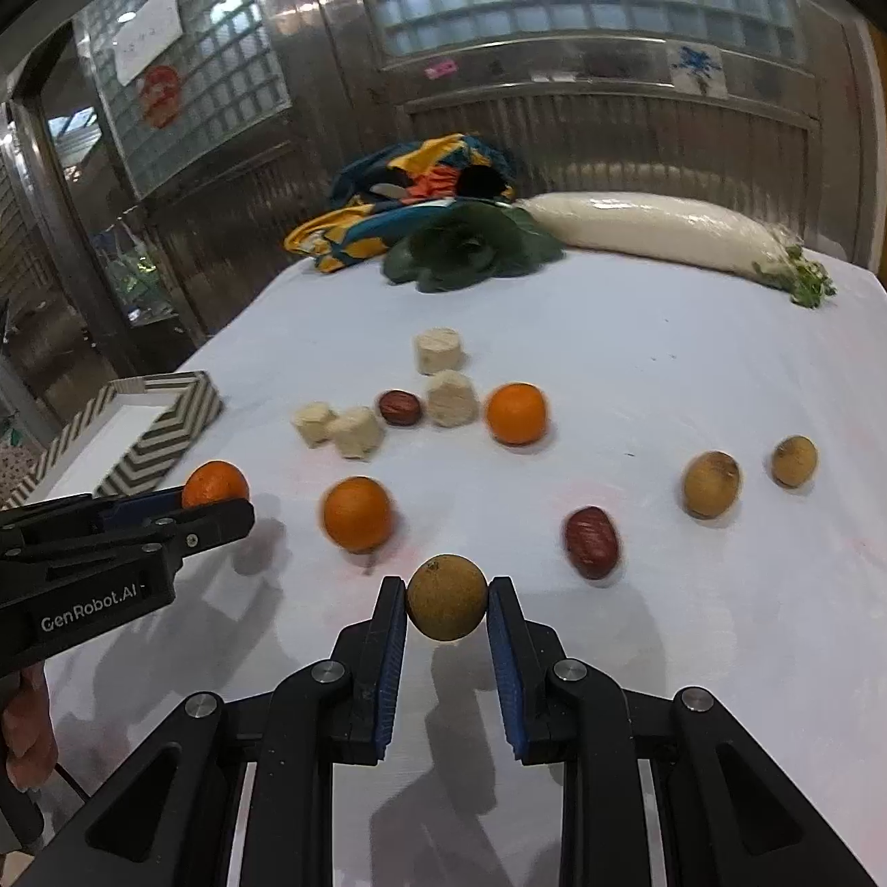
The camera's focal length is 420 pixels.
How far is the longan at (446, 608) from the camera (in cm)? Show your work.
Real size ~ 2.5 cm
Endpoints: (445, 641), (448, 554)
Size in pixels = sqrt((448 - 445)**2 + (641 - 554)**2) = 87 px
Depth = focal length * real size / size in pixels = 420 * 2.5 / 87 = 12.1 cm
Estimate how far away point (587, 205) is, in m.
0.34
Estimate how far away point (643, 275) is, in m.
0.32
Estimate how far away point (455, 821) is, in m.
0.10
